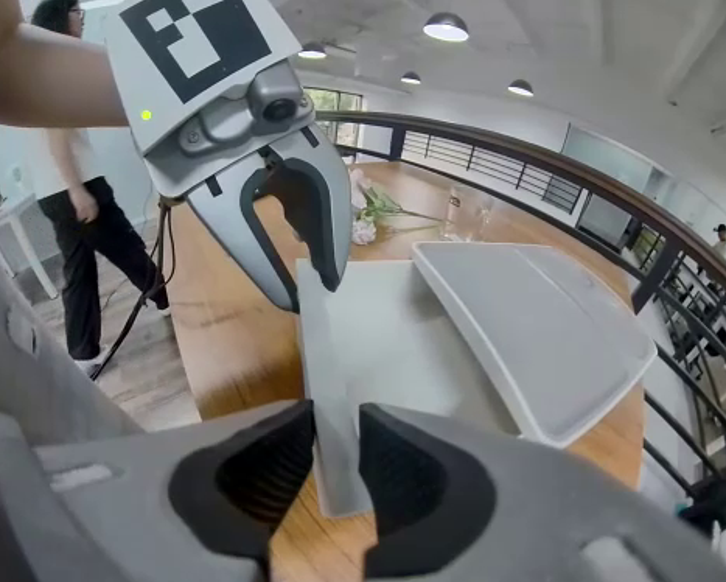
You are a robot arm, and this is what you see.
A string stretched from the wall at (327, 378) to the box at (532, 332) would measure 15.2 cm.
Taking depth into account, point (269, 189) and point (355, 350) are 14.5 cm apart.
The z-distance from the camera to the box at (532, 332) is 15.9 cm.
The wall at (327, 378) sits 12.4 cm from the camera.
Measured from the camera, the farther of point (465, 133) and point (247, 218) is point (465, 133).
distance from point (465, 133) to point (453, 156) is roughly 559.2 cm
